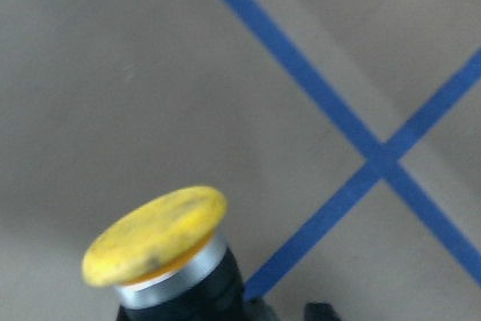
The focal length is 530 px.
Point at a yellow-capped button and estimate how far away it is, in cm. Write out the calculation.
Position in the image: (150, 242)
Edges: (84, 278), (225, 201)
Span in pixels = sqrt((225 - 84)^2 + (278 - 201)^2) = 161 px
Actual span: about 4.2 cm
Depth = focal length * actual span / span in pixels = 530 * 4.2 / 161 = 13.8 cm
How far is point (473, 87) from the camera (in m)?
0.23
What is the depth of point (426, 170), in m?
0.23
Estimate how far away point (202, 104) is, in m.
0.22
